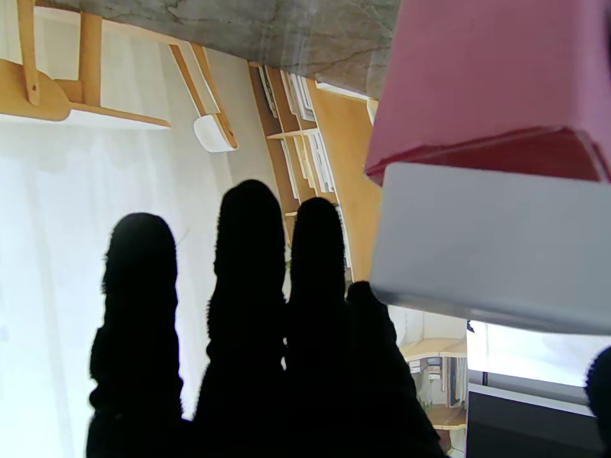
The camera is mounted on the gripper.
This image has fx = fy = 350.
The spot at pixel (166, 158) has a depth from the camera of 39 cm.
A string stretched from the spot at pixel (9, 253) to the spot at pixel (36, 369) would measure 9 cm.
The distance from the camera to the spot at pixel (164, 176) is 38 cm.
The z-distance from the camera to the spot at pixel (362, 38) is 44 cm.
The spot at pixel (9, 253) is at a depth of 28 cm.
